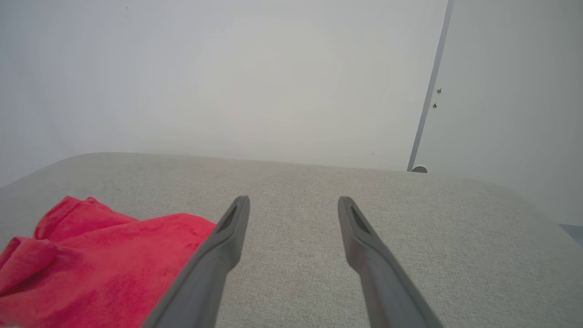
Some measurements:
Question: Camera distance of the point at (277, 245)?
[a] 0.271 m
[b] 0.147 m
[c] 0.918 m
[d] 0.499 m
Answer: [a]

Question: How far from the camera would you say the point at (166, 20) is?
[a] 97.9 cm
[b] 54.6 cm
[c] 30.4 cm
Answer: [b]

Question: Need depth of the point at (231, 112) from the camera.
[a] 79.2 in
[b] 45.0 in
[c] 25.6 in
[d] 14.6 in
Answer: [c]

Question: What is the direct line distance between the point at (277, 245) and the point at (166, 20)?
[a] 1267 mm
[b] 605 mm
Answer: [b]

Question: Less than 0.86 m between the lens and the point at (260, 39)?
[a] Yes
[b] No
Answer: [a]

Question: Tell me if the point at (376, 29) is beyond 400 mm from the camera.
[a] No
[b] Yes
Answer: [b]

